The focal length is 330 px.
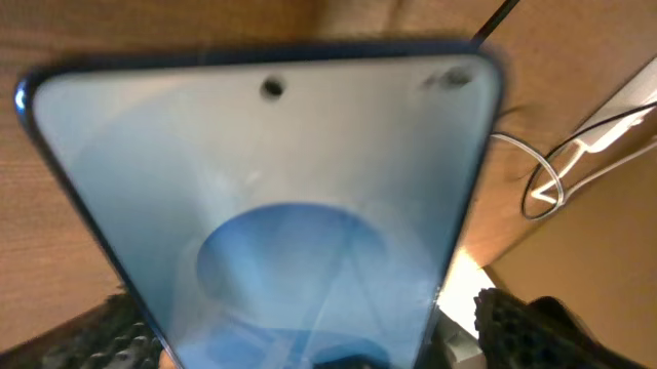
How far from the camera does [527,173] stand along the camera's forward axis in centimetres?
41.5

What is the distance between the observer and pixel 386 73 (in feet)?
0.157

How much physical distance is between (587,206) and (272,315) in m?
0.851

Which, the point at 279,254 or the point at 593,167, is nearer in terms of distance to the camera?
the point at 279,254

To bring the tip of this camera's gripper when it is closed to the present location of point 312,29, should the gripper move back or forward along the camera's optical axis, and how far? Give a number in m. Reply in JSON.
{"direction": "forward", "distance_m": 0.039}

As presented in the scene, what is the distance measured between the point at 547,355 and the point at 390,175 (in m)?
0.054

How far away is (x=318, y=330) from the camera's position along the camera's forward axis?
0.092 m

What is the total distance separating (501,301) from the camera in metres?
0.091

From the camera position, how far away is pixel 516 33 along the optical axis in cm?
19.7

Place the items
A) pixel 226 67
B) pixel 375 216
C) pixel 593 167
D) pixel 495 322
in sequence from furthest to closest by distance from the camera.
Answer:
1. pixel 593 167
2. pixel 495 322
3. pixel 375 216
4. pixel 226 67

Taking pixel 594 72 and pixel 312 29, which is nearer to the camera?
pixel 312 29

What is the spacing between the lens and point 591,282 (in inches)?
27.68

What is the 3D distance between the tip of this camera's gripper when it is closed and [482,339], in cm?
4.8

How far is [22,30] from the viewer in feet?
0.305

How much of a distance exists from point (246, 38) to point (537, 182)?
47.2cm

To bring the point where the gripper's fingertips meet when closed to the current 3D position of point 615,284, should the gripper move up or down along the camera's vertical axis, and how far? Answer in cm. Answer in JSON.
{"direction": "down", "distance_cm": 16.9}

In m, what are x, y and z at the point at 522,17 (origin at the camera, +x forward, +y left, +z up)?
(0.189, -0.110, 0.096)

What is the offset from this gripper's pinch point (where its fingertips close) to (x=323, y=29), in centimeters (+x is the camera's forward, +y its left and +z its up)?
(4.1, 0.1, 9.8)

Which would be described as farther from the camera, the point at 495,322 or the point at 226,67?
the point at 495,322

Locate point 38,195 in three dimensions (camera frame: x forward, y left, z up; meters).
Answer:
(0.131, 0.116, -0.004)

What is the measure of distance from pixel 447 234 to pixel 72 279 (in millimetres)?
195

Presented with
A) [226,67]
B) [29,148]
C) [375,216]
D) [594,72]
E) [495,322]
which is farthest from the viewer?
[594,72]

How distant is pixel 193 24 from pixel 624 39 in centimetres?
33.2

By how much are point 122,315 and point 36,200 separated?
91 mm

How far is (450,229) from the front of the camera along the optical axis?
2.84 inches

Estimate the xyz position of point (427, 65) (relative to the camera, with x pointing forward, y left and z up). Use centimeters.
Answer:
(4.8, -1.4, 1.7)

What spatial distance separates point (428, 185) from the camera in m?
0.063
